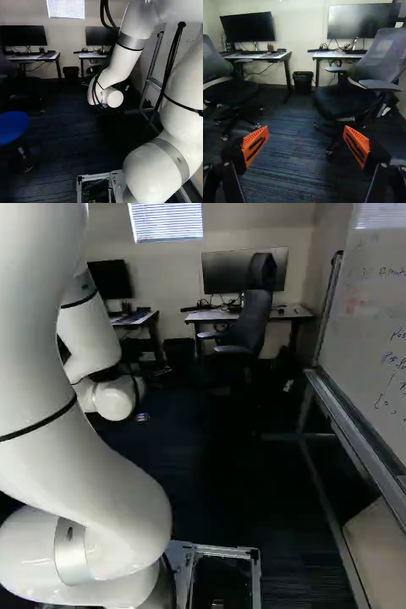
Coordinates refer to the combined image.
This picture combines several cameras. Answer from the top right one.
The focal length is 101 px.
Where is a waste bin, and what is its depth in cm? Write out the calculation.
Location: (303, 82)
Edges: (302, 71), (302, 94)
Size in the image = 94 - 71 = 23 px
Actual size ≈ 43.2 cm
Depth = focal length * actual size / size in the image = 101 * 43.2 / 23 = 189.7 cm
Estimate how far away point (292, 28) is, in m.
1.550
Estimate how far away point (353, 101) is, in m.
0.816
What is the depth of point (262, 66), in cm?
203.0
